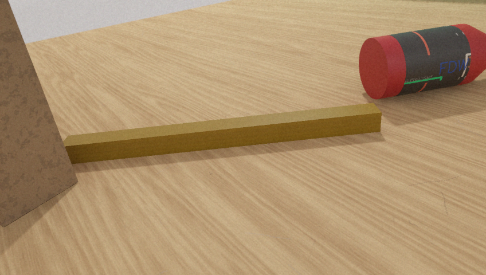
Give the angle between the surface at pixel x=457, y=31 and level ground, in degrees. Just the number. 21
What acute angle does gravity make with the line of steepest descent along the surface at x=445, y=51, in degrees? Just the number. 31
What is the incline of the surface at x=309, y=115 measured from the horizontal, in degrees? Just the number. 0
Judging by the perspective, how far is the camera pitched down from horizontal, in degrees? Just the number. 28
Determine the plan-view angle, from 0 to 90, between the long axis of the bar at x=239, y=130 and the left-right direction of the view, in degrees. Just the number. 1
